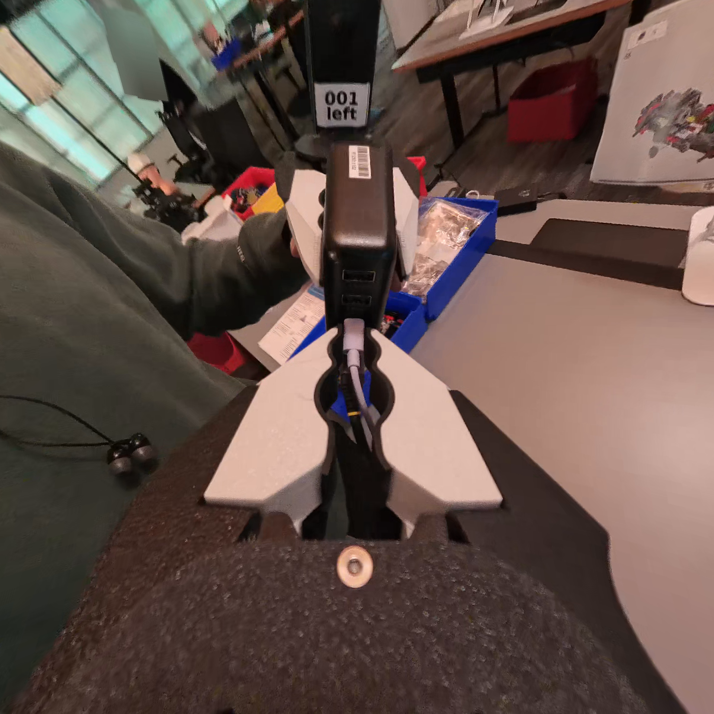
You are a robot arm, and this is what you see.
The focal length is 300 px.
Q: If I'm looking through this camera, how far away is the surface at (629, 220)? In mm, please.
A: 615 mm
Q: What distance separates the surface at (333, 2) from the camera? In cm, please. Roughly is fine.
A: 17 cm
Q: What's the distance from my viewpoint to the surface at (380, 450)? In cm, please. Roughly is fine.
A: 7 cm
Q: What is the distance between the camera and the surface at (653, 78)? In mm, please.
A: 412 mm
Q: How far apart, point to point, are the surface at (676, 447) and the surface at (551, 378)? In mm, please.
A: 175 mm
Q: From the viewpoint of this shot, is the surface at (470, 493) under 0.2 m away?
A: Yep
